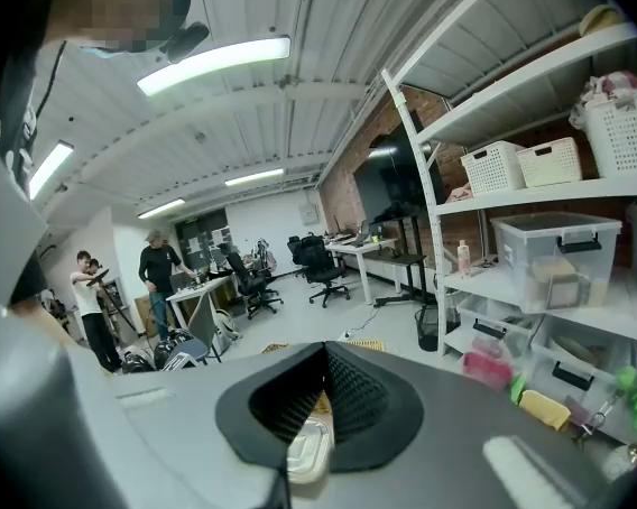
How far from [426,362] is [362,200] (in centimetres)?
175.6

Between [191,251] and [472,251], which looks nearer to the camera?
[472,251]

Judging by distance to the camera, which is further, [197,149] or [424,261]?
[197,149]

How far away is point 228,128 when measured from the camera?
194.1 cm

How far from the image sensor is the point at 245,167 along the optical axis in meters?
3.173

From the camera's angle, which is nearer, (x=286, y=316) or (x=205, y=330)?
(x=205, y=330)

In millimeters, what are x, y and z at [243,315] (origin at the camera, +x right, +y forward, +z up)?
(-1260, 2631, -1019)

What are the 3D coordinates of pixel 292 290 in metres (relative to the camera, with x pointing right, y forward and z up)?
(-0.546, 3.420, -0.749)

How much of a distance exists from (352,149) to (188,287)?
320.0 centimetres

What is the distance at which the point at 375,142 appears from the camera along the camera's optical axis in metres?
1.406

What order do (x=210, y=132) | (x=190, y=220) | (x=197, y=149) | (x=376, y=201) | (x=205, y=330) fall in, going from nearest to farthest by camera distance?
1. (x=205, y=330)
2. (x=376, y=201)
3. (x=210, y=132)
4. (x=197, y=149)
5. (x=190, y=220)

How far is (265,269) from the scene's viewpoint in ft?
9.959

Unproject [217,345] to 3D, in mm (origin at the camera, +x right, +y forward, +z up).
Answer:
(-1131, 1580, -999)

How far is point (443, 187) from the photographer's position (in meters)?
0.858

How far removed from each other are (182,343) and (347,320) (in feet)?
5.355

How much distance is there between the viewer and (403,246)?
1.627 m

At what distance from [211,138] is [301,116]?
1360 millimetres

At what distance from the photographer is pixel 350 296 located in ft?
7.931

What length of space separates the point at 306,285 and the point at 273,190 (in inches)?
105.25

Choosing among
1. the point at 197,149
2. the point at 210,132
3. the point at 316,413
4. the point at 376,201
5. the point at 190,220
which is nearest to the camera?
the point at 316,413

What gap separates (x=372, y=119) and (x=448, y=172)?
51.65 inches

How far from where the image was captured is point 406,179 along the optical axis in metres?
1.139

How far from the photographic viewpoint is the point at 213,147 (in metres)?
2.233
